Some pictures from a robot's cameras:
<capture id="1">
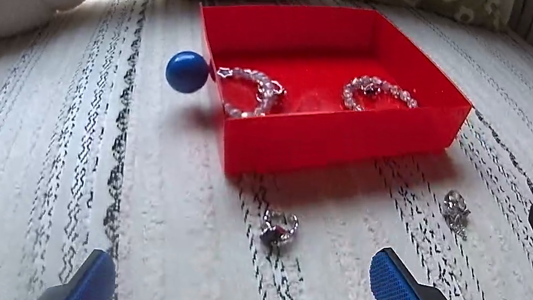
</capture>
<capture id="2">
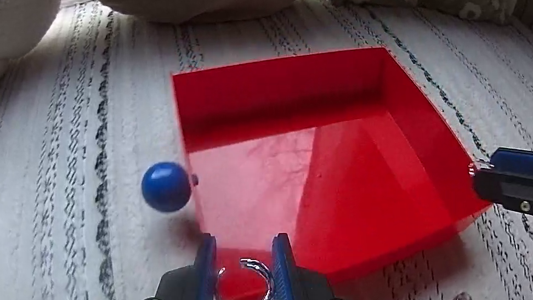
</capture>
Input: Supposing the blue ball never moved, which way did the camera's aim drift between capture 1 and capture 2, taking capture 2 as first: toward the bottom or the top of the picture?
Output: The bottom.
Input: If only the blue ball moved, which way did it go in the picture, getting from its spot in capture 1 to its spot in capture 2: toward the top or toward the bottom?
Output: Toward the bottom.
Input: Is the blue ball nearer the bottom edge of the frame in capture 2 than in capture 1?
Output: Yes.
